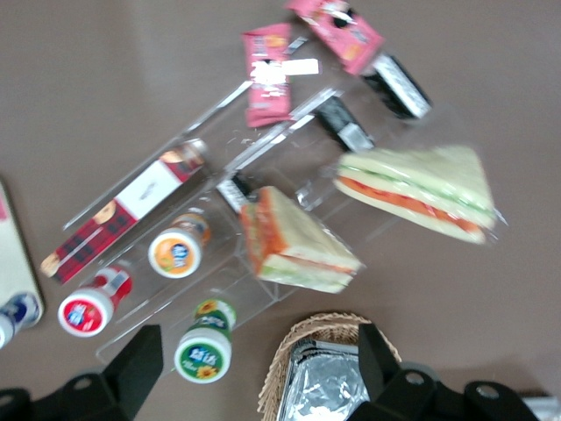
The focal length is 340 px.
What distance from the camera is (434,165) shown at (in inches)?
12.58

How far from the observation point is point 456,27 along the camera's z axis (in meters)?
0.479

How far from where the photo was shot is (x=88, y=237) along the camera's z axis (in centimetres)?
42.6

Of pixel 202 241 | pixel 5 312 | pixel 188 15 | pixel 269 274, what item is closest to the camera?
pixel 269 274

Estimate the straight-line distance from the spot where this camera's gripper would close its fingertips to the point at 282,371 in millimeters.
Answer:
448

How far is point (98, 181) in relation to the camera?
52.0 cm

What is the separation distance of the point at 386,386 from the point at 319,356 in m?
0.462

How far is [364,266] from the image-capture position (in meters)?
0.568

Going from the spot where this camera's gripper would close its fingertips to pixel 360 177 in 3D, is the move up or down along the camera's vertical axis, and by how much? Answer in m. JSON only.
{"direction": "up", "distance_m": 0.087}

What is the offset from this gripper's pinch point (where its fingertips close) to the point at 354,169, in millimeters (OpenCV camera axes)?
(82, -96, 192)

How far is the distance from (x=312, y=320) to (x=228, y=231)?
204mm

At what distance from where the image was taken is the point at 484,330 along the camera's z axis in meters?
0.605

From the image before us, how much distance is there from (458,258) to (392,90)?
0.343m

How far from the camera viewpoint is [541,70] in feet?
1.628

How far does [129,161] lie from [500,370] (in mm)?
753

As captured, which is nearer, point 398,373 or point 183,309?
point 398,373

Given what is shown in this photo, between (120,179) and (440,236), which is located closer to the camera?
(120,179)

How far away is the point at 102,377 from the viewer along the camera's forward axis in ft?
0.329

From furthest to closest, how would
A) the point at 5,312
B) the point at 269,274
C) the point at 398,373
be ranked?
the point at 5,312
the point at 269,274
the point at 398,373

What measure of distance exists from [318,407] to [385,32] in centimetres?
60.6

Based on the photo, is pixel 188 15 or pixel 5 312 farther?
pixel 5 312

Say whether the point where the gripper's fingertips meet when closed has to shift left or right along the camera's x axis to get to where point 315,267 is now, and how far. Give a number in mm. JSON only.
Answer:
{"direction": "right", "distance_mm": 39}

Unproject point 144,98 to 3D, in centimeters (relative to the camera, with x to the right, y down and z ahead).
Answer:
(-20.6, -16.5, 49.3)

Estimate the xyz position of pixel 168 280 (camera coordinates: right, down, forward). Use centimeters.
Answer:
(-19.0, 11.4, 55.3)

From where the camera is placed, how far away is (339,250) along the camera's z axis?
361 mm

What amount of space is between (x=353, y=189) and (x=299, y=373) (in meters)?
0.335

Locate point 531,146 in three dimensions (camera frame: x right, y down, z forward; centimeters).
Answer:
(38.7, -10.2, 52.4)
